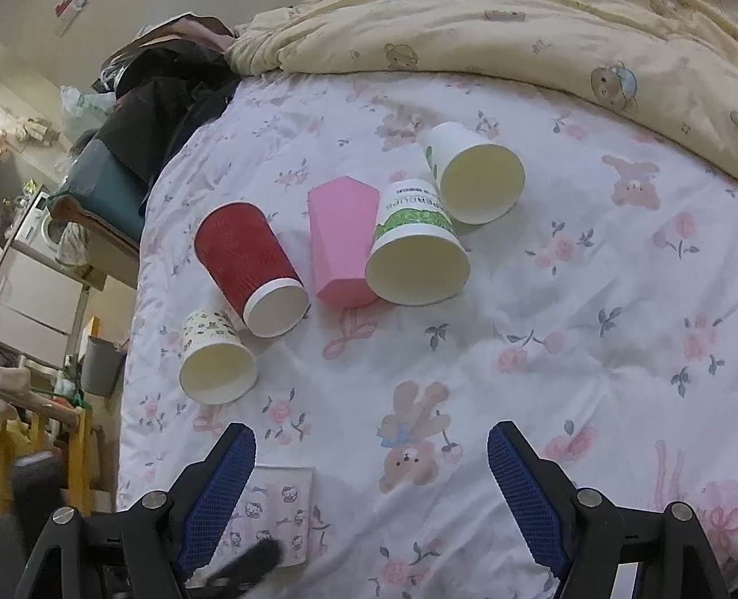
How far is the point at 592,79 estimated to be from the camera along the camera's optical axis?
23.7cm

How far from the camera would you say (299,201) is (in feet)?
1.337

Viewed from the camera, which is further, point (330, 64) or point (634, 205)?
point (330, 64)

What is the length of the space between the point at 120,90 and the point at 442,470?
1350 millimetres

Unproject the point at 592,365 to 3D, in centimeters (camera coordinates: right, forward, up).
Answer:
(14.2, 19.0, -3.9)

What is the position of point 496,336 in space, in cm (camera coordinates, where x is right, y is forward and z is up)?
(8.8, 23.3, -2.4)

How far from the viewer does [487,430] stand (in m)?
0.201

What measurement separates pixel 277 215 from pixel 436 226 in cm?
24.6

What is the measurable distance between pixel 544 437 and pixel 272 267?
0.245 metres

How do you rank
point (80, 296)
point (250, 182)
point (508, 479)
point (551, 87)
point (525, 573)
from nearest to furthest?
point (508, 479), point (525, 573), point (551, 87), point (250, 182), point (80, 296)

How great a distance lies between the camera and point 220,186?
51.3cm

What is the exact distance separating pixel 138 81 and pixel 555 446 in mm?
1344

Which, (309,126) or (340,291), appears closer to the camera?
(340,291)

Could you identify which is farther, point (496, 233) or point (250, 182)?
point (250, 182)

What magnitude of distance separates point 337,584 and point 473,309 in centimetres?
21.9

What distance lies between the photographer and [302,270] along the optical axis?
13.59 inches

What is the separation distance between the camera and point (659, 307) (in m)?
0.176

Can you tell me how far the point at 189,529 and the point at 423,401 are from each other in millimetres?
190

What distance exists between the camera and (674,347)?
0.160 m

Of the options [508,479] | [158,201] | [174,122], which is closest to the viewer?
[508,479]

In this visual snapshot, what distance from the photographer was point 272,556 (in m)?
0.152

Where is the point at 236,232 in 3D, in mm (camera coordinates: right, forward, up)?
(-125, 318, 66)

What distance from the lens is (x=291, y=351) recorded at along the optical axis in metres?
0.309
